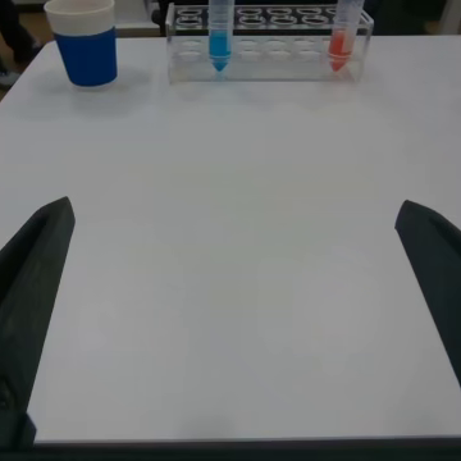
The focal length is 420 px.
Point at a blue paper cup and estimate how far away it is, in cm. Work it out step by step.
Location: (80, 18)
Opposite edges: (58, 44), (115, 42)
Apparent span = sqrt((115 - 58)^2 + (44 - 42)^2) = 57 px
Physical span: about 6.4 cm
Depth = focal length * physical span / apparent span = 420 * 6.4 / 57 = 47.2 cm
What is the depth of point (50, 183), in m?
0.369
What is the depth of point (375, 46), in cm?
59.8
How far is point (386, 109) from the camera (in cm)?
46.0
